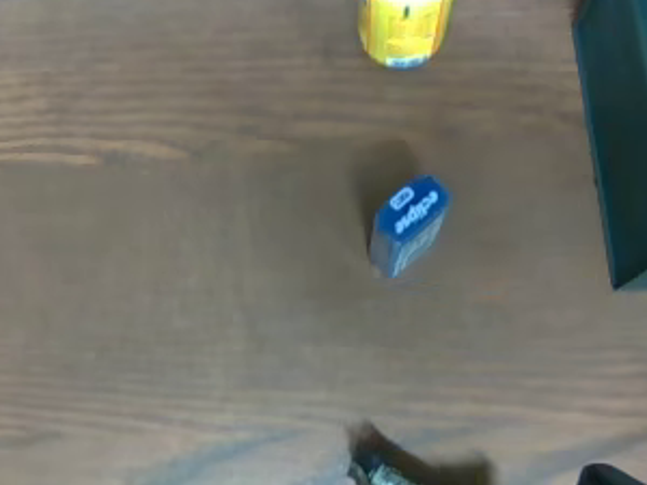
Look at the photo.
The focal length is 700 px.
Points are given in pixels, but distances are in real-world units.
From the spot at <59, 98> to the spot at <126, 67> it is 5.2 cm.
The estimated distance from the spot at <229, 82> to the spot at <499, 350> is 24.7 cm.
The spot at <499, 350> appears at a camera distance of 42.2 cm.
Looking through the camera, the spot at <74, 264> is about 44.4 cm away.
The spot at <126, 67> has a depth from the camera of 48.6 cm.
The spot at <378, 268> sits 43.4 cm from the camera.
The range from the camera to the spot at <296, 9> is 49.6 cm.
